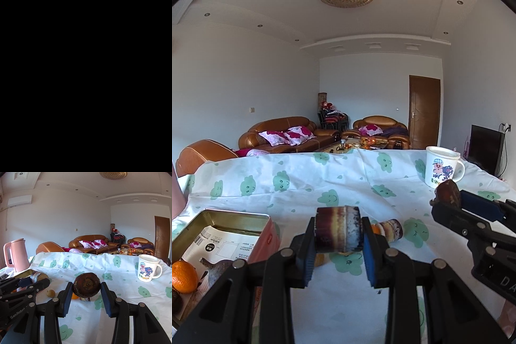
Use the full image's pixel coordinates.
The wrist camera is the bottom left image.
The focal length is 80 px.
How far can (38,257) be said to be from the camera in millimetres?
524

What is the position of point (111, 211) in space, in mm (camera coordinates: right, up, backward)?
(1544, 2857, -4180)

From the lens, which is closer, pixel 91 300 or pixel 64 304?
pixel 64 304

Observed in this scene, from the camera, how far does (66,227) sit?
2.719m

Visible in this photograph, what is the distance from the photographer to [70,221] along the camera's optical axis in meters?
2.771

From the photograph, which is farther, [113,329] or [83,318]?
[83,318]

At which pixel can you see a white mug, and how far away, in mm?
[147,269], 242 mm

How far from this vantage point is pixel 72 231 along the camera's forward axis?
292.7cm

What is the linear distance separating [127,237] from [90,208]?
239.0 centimetres

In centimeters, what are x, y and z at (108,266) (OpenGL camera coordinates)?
(11.4, -4.1, -40.0)

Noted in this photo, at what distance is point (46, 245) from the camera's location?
141.7cm

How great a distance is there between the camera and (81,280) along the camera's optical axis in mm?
111

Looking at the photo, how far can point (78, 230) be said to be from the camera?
307.2cm

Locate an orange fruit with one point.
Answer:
[75, 297]

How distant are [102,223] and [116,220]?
1045 mm

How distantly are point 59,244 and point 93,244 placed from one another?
1.178 metres

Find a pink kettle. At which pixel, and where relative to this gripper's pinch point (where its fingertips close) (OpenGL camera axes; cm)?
(17, 255), offset (-44.9, 7.0, -27.0)

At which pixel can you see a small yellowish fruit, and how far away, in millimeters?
[50,293], 216 millimeters

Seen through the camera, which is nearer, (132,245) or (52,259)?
(52,259)

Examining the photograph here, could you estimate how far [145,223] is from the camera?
298.1 centimetres

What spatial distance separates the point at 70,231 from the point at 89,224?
999 millimetres
